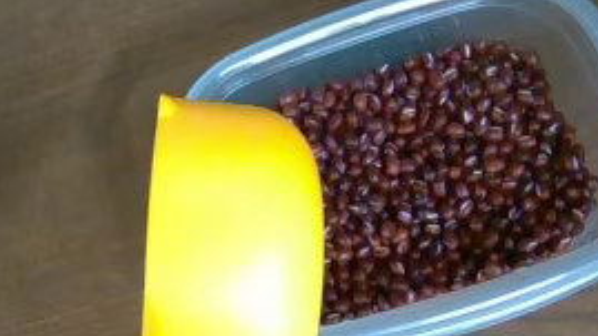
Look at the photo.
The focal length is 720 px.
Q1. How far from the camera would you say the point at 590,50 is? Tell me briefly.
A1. Around 278 millimeters.

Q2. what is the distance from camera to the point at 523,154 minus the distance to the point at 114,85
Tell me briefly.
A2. Approximately -56 millimeters.

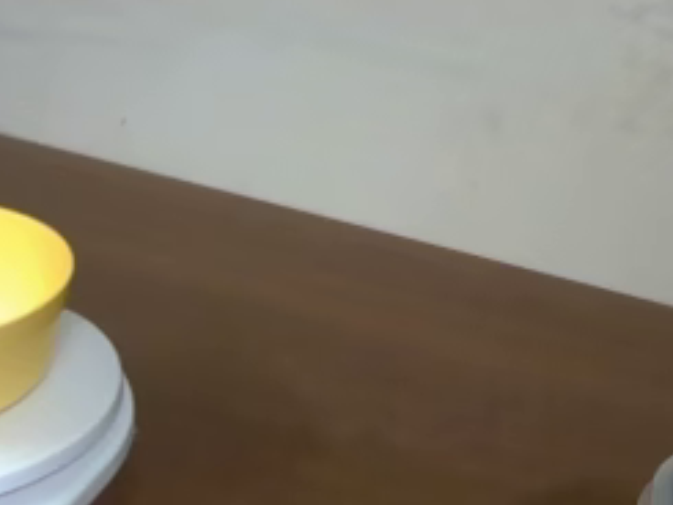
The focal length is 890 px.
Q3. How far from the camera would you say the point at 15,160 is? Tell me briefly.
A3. Around 681 millimeters.

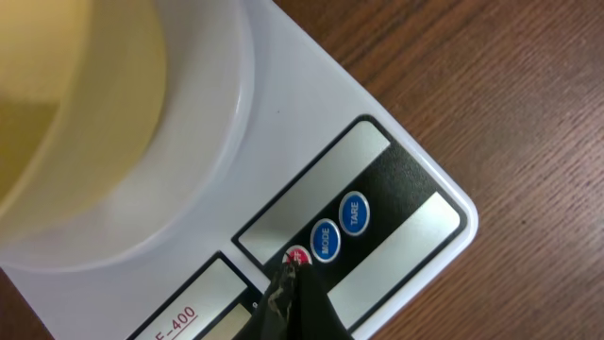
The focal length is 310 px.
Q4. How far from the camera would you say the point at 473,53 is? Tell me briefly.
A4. Around 130 millimeters.

